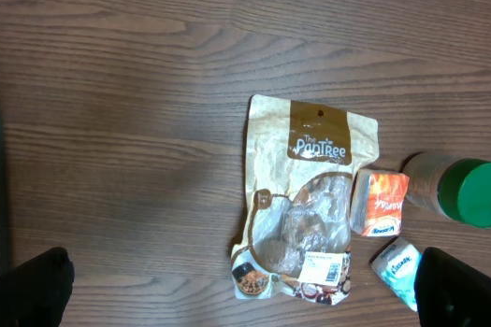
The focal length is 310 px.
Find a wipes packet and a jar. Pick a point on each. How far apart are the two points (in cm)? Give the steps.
Wipes packet: at (395, 264), depth ≈ 35.6 cm
Jar: at (465, 188), depth ≈ 28.6 cm
Difference in the image plane ≈ 10.1 cm
Depth difference = 35.6 - 28.6 = 7.0 cm
Straight-line distance = sqrt(difference in the image plane^2 + depth difference^2) = sqrt(10.1^2 + 7.0^2) = 12.3 cm
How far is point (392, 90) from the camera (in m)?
0.351
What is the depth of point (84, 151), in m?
0.321
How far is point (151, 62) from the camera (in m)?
0.316
